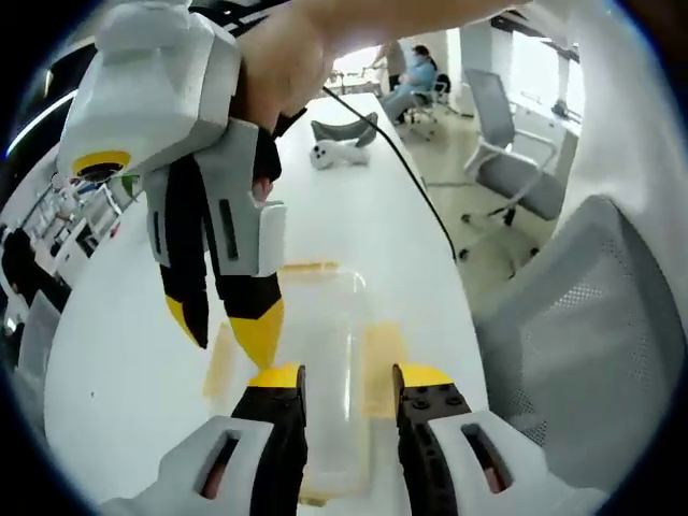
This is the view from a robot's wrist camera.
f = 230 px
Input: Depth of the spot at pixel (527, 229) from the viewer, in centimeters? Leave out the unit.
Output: 124.7
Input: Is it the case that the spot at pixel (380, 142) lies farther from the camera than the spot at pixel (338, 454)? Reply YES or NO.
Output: YES
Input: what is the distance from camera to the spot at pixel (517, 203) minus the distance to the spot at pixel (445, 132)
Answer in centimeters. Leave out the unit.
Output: -178.4
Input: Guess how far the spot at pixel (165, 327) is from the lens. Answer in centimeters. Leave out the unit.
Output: 23.6
